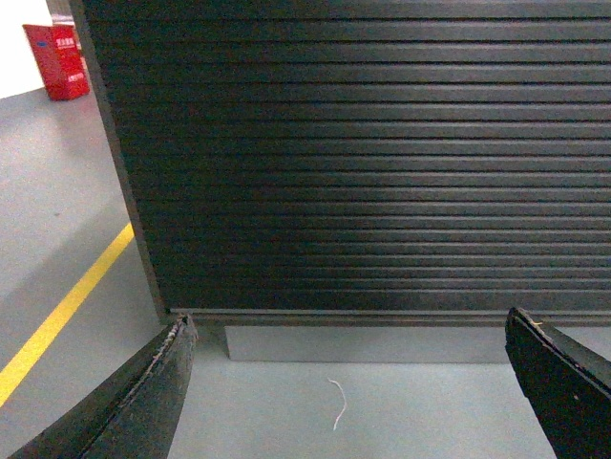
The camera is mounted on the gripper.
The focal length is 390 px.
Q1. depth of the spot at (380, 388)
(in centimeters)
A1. The spot at (380, 388) sits about 71.7 centimeters away.

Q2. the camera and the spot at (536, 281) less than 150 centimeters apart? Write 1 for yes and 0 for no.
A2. 1

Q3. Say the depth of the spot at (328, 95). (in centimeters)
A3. It's about 46.8 centimeters away.

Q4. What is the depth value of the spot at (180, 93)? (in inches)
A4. Looks like 18.6 inches.

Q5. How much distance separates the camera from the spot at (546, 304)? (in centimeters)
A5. Close to 62.8 centimeters.

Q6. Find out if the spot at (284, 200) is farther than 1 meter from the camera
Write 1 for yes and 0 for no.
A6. 0

